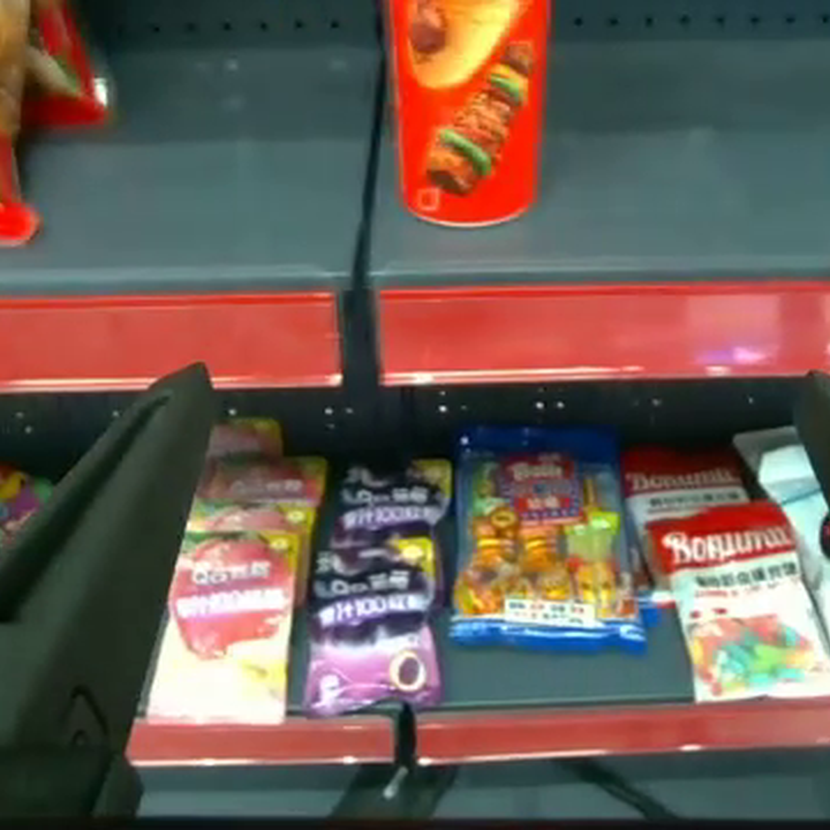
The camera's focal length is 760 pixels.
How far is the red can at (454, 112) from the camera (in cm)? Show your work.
True span ≈ 6.2 cm
Edge pixels: (395, 112), (540, 112)
Span in pixels = 540 − 395 = 145 px
Distance = focal length × true span / span in pixels = 760 × 6.2 / 145 = 32.5 cm
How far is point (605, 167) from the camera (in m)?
0.383
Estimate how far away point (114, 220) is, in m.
0.350
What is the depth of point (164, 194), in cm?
36.9
